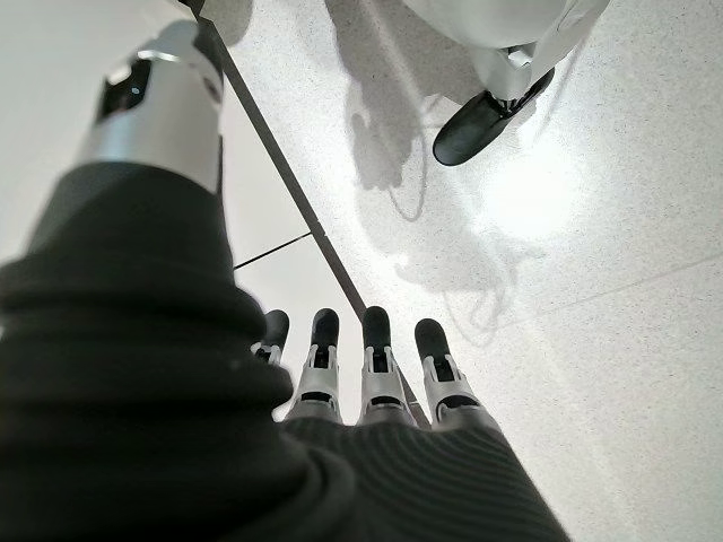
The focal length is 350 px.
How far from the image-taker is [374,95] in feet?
1.86

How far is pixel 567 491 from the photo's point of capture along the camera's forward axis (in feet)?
1.97

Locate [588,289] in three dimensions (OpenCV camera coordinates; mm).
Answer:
(373, 54, 541)

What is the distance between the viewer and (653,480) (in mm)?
558

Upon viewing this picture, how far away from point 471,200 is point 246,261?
14.32 inches

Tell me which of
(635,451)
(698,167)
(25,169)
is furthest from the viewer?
(635,451)

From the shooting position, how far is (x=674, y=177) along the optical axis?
1.579ft

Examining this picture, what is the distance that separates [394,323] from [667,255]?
396mm

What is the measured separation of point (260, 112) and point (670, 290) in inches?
26.74

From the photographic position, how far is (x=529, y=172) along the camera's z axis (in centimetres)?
52.9

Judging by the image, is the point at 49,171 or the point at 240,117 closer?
the point at 49,171

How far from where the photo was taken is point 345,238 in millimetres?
633

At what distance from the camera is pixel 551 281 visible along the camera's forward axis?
0.55 metres

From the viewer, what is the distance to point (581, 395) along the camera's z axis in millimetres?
569

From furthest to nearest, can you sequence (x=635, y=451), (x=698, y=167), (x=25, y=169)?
(x=635, y=451) > (x=698, y=167) > (x=25, y=169)

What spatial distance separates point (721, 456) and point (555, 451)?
8.54 inches

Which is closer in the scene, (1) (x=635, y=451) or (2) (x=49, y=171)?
(2) (x=49, y=171)

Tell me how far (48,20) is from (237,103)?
0.795 feet

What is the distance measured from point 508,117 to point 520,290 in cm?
26.1

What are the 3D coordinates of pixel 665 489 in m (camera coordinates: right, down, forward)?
(0.500, 0.359, 0.555)

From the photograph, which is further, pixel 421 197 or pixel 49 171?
pixel 421 197

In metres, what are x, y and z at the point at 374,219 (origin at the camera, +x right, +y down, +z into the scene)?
(0.065, -0.058, 0.610)

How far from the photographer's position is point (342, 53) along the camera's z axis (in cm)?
56.8
